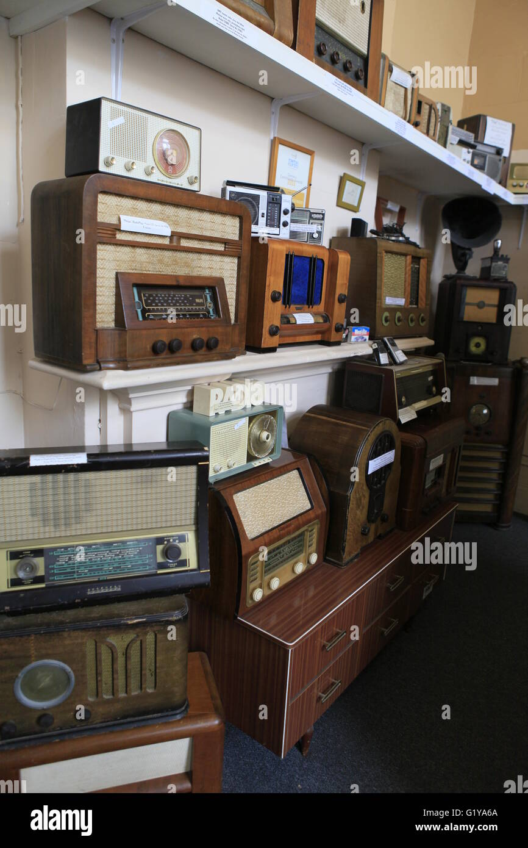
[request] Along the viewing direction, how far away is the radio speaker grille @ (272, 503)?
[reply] 6.2 ft
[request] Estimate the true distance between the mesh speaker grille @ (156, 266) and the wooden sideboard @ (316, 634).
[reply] 3.3 ft
